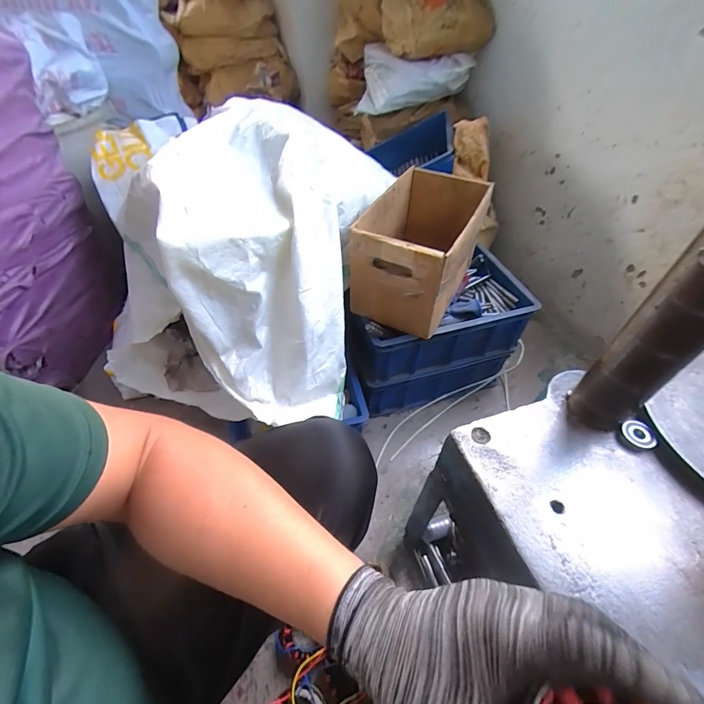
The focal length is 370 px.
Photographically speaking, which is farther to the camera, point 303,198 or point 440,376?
point 440,376

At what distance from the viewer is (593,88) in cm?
92.4

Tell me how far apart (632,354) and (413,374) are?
1.671ft

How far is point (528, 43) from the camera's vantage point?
1059mm

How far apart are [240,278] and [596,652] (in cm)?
57.6

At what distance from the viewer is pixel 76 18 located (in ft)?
3.511

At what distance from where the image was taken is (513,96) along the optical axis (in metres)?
1.191

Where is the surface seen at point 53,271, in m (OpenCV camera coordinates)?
(-0.722, -0.194, 0.885)

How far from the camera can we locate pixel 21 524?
233 millimetres

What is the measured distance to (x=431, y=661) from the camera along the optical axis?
207 mm

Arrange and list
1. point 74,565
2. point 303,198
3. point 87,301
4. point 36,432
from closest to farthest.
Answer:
point 36,432 → point 74,565 → point 303,198 → point 87,301

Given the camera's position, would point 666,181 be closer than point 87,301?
Yes

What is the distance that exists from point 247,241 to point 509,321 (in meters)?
0.577

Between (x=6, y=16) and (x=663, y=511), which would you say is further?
(x=6, y=16)

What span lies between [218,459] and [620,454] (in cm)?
43.9

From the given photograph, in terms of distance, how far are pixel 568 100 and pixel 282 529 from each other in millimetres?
1258

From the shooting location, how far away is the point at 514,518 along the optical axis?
1.225 ft

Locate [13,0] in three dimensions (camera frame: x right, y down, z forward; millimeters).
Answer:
(-1090, -1131, 1177)

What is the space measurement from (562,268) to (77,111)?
5.187 ft

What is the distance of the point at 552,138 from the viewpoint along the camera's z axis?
1075 mm

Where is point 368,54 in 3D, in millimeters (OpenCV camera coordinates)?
(54, -984, 1208)

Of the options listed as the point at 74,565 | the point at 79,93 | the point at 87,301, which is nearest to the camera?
the point at 74,565

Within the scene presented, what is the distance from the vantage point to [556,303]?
1216 millimetres
